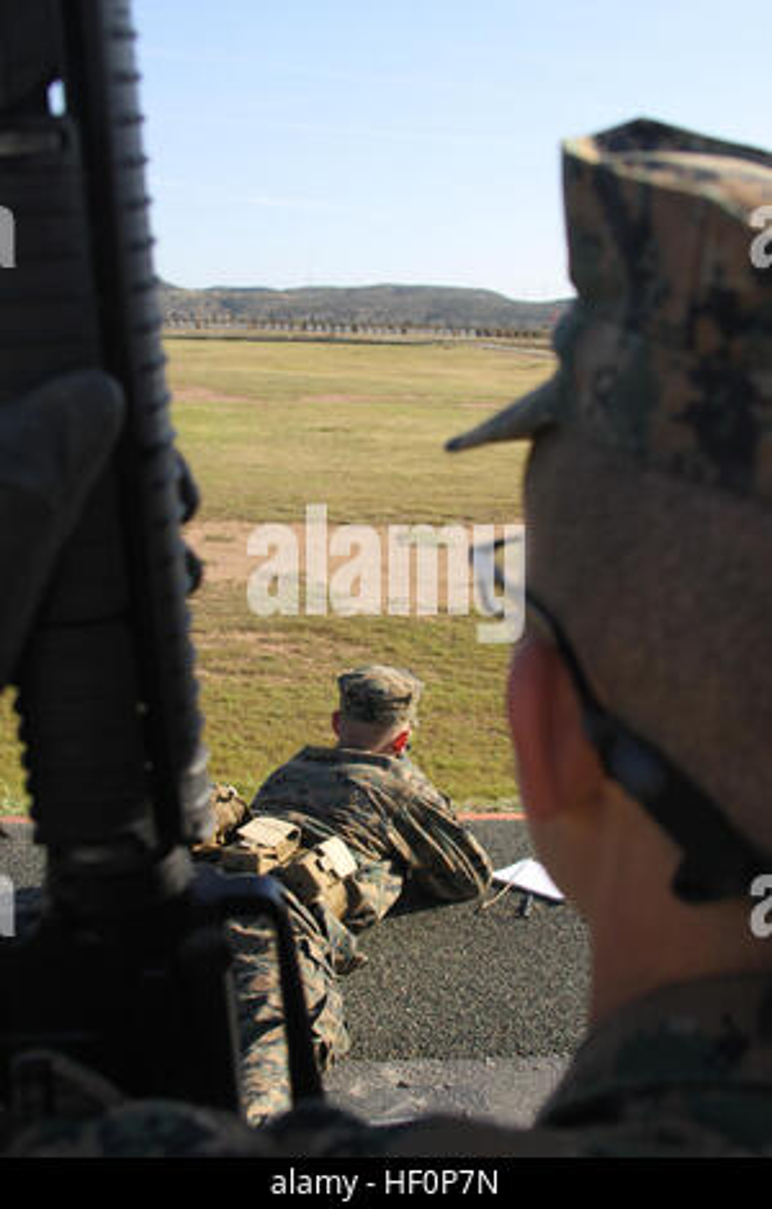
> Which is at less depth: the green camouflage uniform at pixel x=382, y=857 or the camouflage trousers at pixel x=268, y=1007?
The camouflage trousers is closer to the camera.
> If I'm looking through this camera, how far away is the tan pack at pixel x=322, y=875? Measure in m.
The camera is 4.552 m from the tan pack at pixel x=322, y=875.
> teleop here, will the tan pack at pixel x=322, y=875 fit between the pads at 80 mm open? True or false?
false
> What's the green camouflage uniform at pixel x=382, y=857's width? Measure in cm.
Around 60.0 cm across.
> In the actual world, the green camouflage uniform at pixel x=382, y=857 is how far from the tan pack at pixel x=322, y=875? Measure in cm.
Just about 33.4 cm.
